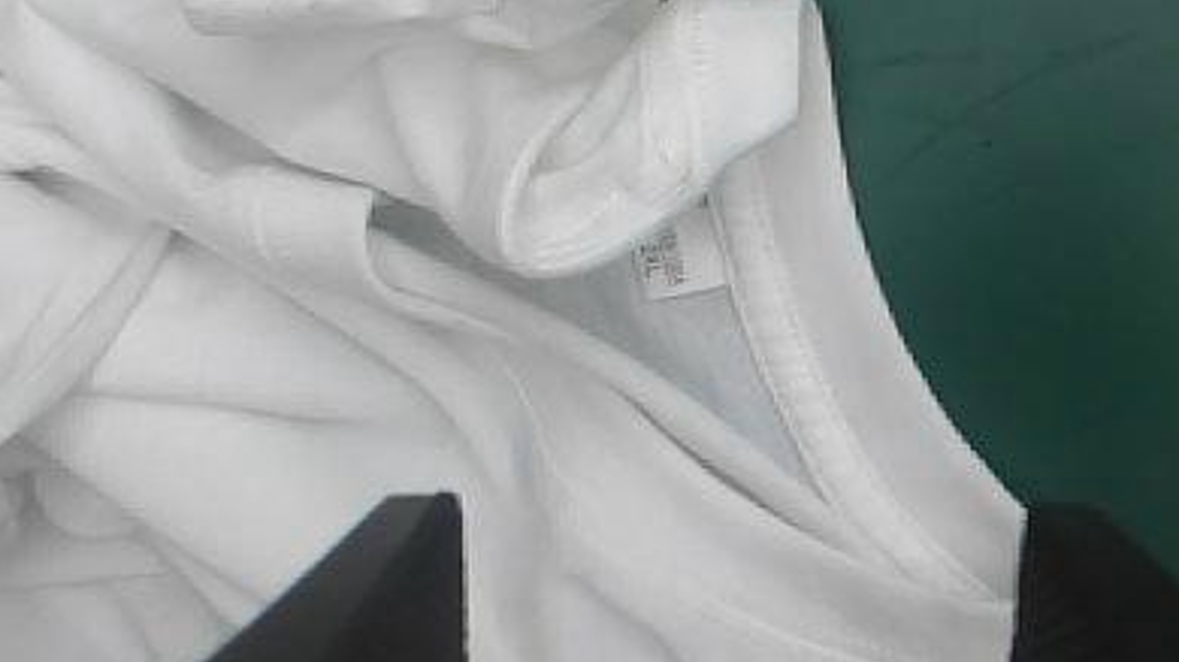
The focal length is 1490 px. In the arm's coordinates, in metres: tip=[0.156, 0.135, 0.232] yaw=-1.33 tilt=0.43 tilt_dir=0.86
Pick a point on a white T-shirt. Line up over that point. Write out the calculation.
White T-shirt: at (258, 164)
Going straight down, the gripper lands at: (942, 389)
Error right in the picture: about -0.123 m
Error up in the picture: about 0.039 m
Picture right, in the arm's axes = (cos(yaw), sin(yaw)) = (cos(-1.33), sin(-1.33)) = (0.238, -0.971)
Picture up, in the arm's axes = (-sin(yaw), cos(yaw)) = (0.971, 0.238)
Move = error right * picture right + error up * picture up = -0.123 * (0.238, -0.971) + 0.039 * (0.971, 0.238) = (0.009, 0.129) m
Target = tip + move = (0.156, 0.135) + (0.009, 0.129) = (0.165, 0.264) m
Length of the move = sqrt(0.009^2 + 0.129^2) = 0.129 m
Already lined up (within 0.02 m)? 0.129 >= 0.02, so no
